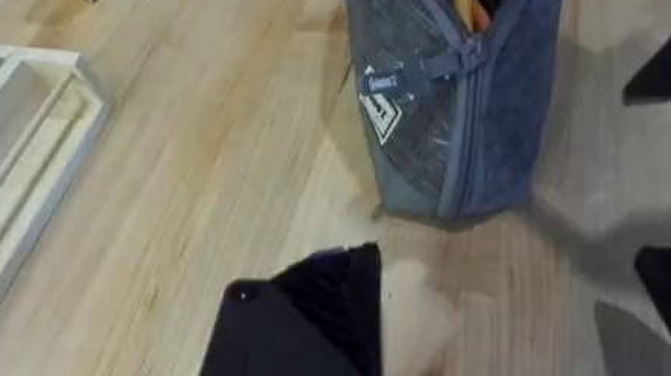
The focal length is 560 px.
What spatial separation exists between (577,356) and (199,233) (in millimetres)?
195

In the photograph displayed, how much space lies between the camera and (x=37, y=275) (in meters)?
0.302

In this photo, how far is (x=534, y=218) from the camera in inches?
10.88

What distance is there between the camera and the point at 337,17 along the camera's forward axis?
0.384 meters

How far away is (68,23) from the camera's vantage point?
0.420 metres

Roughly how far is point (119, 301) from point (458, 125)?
0.186m

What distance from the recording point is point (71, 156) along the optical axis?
0.335 metres

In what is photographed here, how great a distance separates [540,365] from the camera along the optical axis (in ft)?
0.771

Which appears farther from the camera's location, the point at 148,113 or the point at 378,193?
the point at 148,113

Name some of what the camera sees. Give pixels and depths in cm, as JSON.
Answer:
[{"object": "blue-grey bag", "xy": [457, 102], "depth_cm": 23.0}, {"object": "table", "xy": [202, 164], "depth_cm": 32.8}]

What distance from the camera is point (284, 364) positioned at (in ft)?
0.440

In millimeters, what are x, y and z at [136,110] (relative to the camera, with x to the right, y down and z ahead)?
(-122, -48, 361)

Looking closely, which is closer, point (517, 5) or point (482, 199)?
point (517, 5)

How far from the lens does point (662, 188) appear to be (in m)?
0.274

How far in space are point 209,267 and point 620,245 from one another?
20.4 cm

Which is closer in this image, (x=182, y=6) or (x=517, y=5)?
(x=517, y=5)

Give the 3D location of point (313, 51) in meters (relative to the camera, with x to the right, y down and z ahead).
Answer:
(-0.013, -0.088, 0.369)

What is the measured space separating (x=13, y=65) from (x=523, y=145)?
0.928 ft
